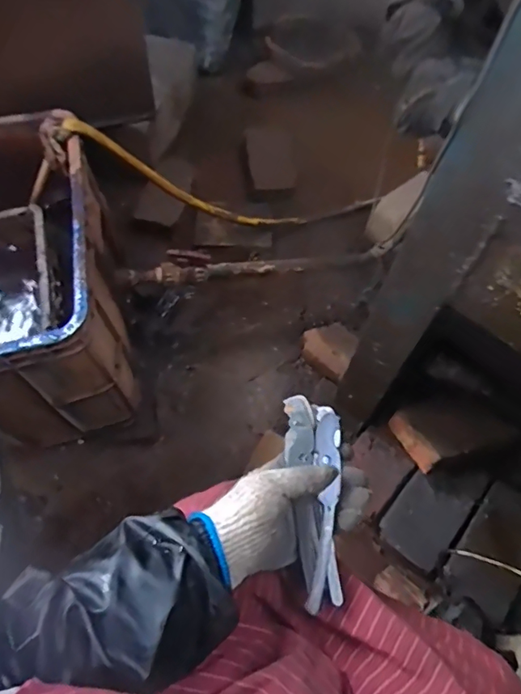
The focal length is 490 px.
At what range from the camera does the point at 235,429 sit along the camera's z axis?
0.984 m

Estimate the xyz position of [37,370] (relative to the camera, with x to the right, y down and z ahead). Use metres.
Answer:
(-0.313, 0.034, 0.686)

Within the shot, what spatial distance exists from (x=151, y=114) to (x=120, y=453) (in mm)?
797

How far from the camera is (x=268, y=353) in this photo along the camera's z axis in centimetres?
107.6

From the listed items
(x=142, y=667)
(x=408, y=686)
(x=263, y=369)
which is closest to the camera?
(x=142, y=667)

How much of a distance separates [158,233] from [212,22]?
2.358 ft

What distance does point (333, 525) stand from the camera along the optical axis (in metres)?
0.446

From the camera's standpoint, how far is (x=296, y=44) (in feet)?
5.355

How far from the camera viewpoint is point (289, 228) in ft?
4.248

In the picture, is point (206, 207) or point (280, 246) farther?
point (280, 246)

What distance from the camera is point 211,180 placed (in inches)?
49.97

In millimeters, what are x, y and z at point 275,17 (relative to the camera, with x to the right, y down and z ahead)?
(47, -1026, 1520)

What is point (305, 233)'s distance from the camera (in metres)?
1.313

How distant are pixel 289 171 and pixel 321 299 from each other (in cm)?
39.0

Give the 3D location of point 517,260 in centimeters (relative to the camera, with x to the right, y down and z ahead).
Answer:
(25.7, -8.7, 48.9)

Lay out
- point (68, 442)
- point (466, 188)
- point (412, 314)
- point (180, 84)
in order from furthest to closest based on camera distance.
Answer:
point (180, 84) > point (68, 442) > point (412, 314) > point (466, 188)

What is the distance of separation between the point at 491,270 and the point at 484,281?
17 mm

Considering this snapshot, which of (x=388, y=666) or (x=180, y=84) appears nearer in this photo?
(x=388, y=666)

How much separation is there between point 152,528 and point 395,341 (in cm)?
44.7

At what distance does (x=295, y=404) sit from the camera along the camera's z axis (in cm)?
48.8

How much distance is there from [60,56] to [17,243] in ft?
1.571

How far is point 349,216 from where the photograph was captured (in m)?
1.295

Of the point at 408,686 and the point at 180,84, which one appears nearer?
the point at 408,686
